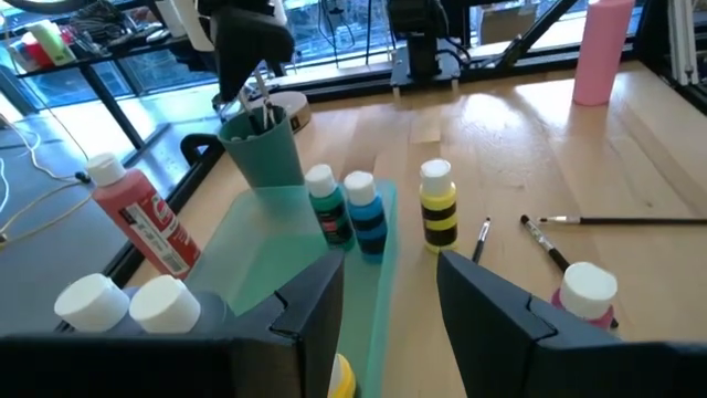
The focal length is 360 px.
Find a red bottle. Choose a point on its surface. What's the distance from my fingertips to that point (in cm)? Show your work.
Where the fingertips would meet: pixel (390, 265), depth ~ 11.0 cm
Red bottle: pixel (126, 197), depth ~ 33.7 cm
Ahead = object depth - fingertip depth = 33.7 - 11.0 = 22.7 cm
Right of the fingertips ~ -22.9 cm
Down from the fingertips ~ -2.4 cm
Distance = sqrt(ahead**2 + right**2 + down**2) = sqrt(22.7**2 + (-22.9)**2 + (-2.4)**2) = 32.3 cm
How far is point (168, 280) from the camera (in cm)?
18.7
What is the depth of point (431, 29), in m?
0.599
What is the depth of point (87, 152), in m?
3.014
